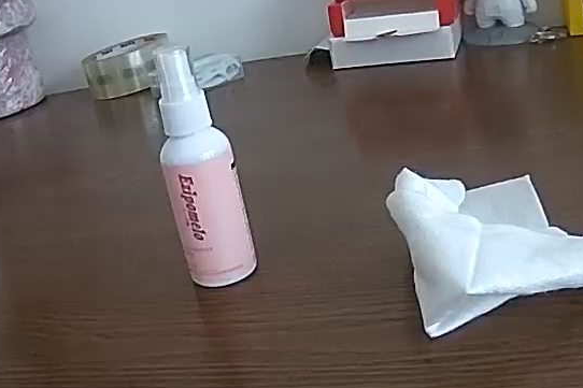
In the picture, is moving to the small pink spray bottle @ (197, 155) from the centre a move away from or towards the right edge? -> Away from.
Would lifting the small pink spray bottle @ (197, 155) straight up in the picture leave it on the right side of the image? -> No.
